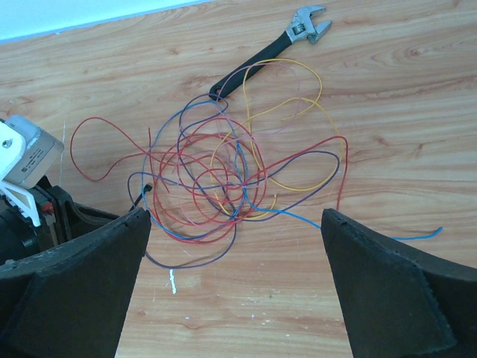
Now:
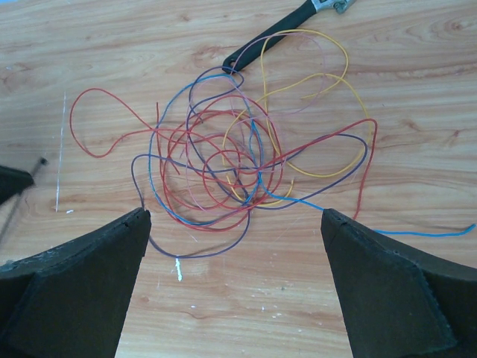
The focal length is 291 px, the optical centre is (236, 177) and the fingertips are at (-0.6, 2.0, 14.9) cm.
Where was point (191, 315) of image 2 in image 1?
[186, 326]
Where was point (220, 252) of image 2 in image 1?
[210, 262]
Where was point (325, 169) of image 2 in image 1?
[305, 183]
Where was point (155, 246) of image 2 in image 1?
[150, 259]
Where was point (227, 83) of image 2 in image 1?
[213, 108]
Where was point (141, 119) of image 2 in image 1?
[135, 144]
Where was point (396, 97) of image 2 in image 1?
[365, 116]
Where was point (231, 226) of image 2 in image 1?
[219, 238]
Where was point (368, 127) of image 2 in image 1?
[340, 143]
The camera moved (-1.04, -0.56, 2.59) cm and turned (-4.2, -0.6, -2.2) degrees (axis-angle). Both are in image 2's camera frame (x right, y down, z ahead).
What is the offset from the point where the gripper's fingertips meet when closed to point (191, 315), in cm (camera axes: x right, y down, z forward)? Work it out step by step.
Match in image 1: (186, 326)
Lens distortion: small
Without the rotation = (186, 326) rotated by (4.2, 0.6, 2.2) degrees = (186, 298)
Parallax in y = 298 - 315 = -17 px
Pixels from centre = 298 - 177 = 121 px
Depth = (focal length * move down - pixels from centre * move ahead) / parallax = (291 * (-0.56) - 121 * 2.59) / (-17) = (-162.96 - 313.39) / (-17) = -476.35 / (-17) = 28.0 cm
Right of the camera = (x - centre x) * depth / focal length = (191 - 236) * 28.0 / 291 = -4.3 cm
Down from the camera = (y - centre y) * depth / focal length = (315 - 177) * 28.0 / 291 = 13.3 cm
From the fingertips = (right, down, depth) - fingertips = (-4.3, 13.3, 28.0) - (-0.6, 2.0, 14.9) = (-3.7, 11.3, 13.1) cm
Between the fingers? no
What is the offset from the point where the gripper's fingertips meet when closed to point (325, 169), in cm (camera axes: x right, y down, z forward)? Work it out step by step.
Match in image 1: (305, 183)
Lens distortion: small
Without the rotation = (305, 183) rotated by (4.2, 0.6, 2.2) degrees = (308, 164)
Parallax in x = 308 - 325 = -17 px
Pixels from centre = 308 - 236 = 72 px
Depth = (focal length * move right - pixels from centre * move ahead) / parallax = (291 * (-1.04) - 72 * 2.59) / (-17) = (-302.64 - 186.48) / (-17) = -489.12 / (-17) = 28.8 cm
Right of the camera = (x - centre x) * depth / focal length = (325 - 236) * 28.8 / 291 = 8.8 cm
Down from the camera = (y - centre y) * depth / focal length = (169 - 177) * 28.8 / 291 = -0.8 cm
From the fingertips = (right, down, depth) - fingertips = (8.8, -0.8, 28.8) - (-0.6, 2.0, 14.9) = (9.4, -2.8, 13.9) cm
Between the fingers? no
